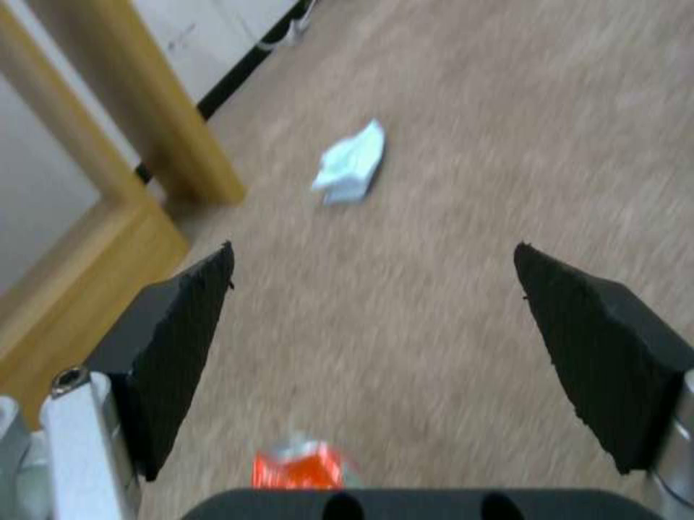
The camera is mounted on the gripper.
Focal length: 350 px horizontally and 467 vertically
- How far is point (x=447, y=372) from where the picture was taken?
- Approximately 10.5in.
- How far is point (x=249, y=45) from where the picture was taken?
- Approximately 53.3in.
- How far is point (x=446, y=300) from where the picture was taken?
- Approximately 12.0in.
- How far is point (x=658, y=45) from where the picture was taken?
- Approximately 13.4in.
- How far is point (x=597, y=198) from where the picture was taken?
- Approximately 11.1in.
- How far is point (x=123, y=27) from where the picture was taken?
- Approximately 20.1in.
